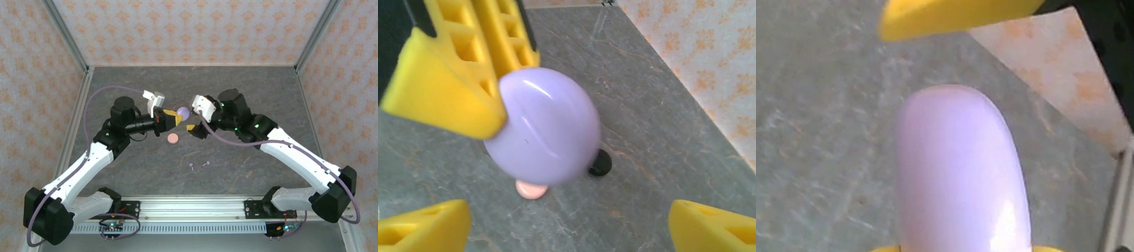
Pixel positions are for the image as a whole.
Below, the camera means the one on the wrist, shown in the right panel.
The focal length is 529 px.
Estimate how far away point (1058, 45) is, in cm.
76.2
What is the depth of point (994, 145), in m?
0.081
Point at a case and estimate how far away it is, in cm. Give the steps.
Pixel: (963, 212)
Endpoints: (897, 227), (1029, 220)
Size in the image = √((1029 - 897)² + (227 - 220)²) = 132 px
True size ≈ 2.0 cm
Depth = focal length · true size / size in the image = 529 · 2.0 / 132 = 8.0 cm
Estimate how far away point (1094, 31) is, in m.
0.182
